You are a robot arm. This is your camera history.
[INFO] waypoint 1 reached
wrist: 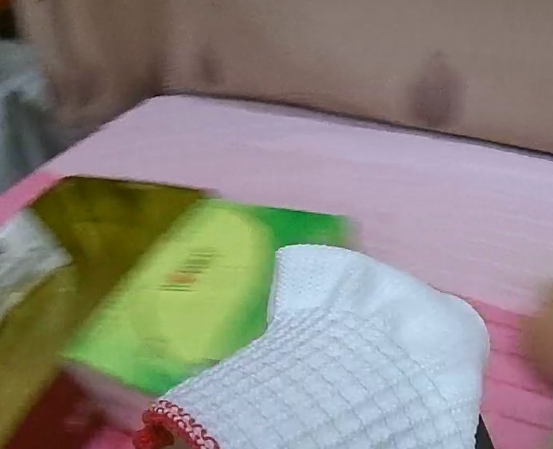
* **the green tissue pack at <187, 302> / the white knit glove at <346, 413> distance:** 0.145 m.
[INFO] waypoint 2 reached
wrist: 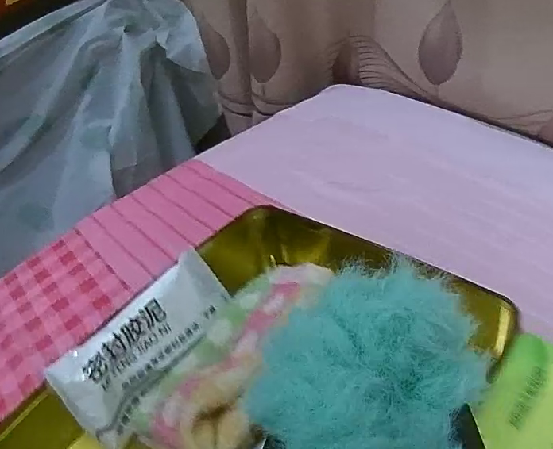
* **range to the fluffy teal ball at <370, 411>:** 0.104 m.
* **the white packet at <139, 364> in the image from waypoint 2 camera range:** 0.240 m.
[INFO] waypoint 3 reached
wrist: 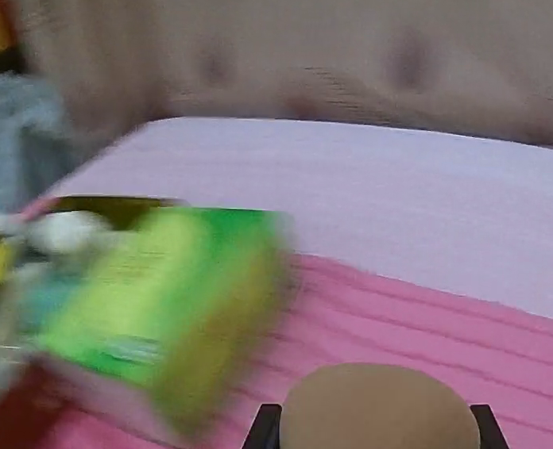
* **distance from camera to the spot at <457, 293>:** 0.277 m.
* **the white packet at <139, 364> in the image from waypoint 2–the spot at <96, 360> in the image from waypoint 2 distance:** 0.025 m.
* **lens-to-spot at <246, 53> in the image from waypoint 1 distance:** 0.567 m.
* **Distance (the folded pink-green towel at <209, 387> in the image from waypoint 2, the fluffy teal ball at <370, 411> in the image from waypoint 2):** 0.123 m.
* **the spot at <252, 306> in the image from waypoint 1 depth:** 0.211 m.
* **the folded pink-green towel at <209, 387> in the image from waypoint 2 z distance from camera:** 0.211 m.
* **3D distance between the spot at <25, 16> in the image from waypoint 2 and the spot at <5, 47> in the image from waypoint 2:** 0.061 m.
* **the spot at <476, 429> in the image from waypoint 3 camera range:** 0.087 m.
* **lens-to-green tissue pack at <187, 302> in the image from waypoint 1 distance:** 0.219 m.
